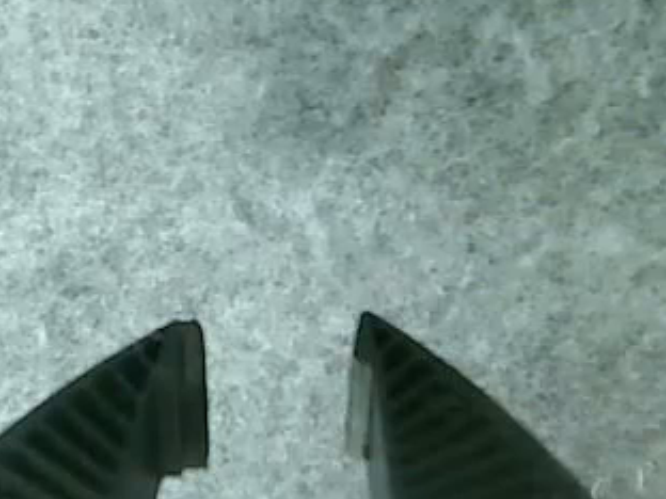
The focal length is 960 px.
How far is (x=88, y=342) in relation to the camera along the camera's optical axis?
6.39 inches

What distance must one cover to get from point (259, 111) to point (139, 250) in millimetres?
31

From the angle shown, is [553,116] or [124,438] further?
[553,116]

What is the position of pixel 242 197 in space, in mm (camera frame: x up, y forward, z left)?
(8, 153, 15)

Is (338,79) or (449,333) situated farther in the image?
(449,333)

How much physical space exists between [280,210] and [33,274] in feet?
0.138

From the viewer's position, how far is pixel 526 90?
0.150 meters

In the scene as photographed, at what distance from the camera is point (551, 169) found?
0.512 ft

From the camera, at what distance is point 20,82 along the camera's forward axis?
14.1cm

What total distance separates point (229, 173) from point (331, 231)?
20mm

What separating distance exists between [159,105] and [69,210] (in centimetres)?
2.3

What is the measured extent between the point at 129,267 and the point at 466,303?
5.7 centimetres

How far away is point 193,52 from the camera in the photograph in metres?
0.142

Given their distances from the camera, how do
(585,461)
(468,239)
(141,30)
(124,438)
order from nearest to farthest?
(124,438) → (141,30) → (468,239) → (585,461)

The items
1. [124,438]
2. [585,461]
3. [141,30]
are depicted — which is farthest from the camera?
[585,461]

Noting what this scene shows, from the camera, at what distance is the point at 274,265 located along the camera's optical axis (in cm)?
15.9

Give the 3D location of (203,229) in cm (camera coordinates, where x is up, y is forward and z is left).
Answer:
(0.3, 15.5, 2.1)

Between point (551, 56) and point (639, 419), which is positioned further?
point (639, 419)

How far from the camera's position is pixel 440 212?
157mm

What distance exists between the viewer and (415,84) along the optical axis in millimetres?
147

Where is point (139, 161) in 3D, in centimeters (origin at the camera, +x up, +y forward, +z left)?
(1.4, 14.9, 3.0)

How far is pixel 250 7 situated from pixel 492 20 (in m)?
0.036

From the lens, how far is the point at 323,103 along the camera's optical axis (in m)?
0.147
